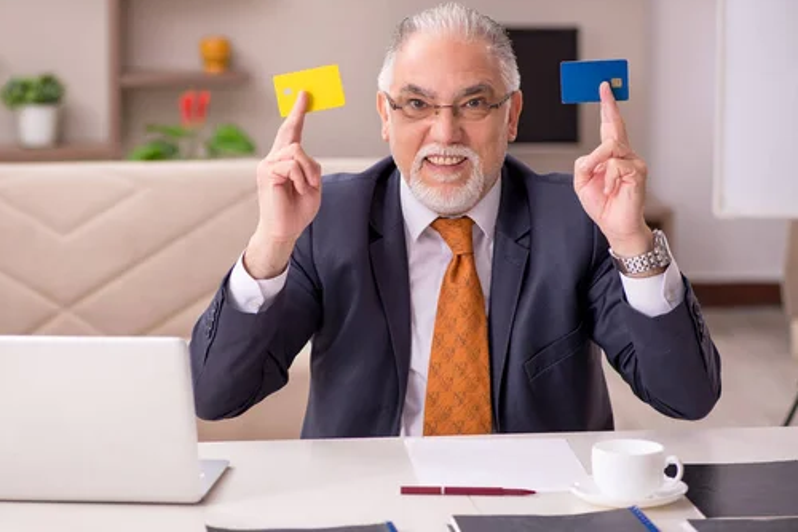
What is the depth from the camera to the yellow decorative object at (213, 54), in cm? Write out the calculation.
Opposite edges: (215, 35), (215, 74)
Physical span across the view ≈ 16.1 cm
Span in pixels = 74 - 35 = 39 px
Focal length ≈ 1300 px
Depth = focal length · physical span / span in pixels = 1300 · 16.1 / 39 = 536.7 cm
